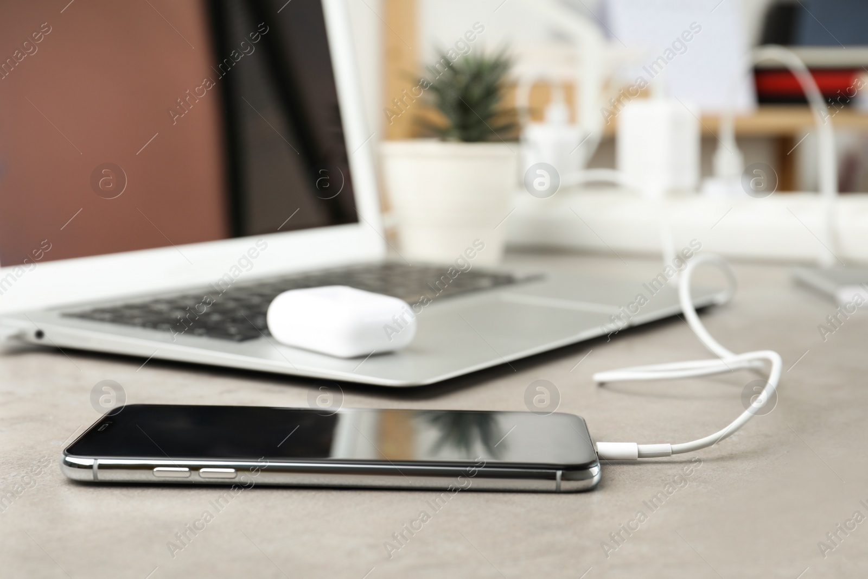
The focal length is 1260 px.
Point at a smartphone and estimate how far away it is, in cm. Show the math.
Position in the image: (334, 448)
Endpoints: (69, 448), (594, 452)
Size in the image = √((594 − 69)² + (452 − 448)²) = 525 px
Actual size ≈ 14.2 cm
Distance = focal length × actual size / size in the image = 1260 × 14.2 / 525 = 34.1 cm
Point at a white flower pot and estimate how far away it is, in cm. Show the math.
Position in the image: (450, 196)
Endpoints: (382, 165), (505, 226)
Size in the image = √((505 − 382)² + (226 − 165)²) = 137 px
Actual size ≈ 7.9 cm
Distance = focal length × actual size / size in the image = 1260 × 7.9 / 137 = 72.7 cm
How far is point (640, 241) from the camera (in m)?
0.791
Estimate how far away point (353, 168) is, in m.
0.657
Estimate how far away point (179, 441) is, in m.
0.343
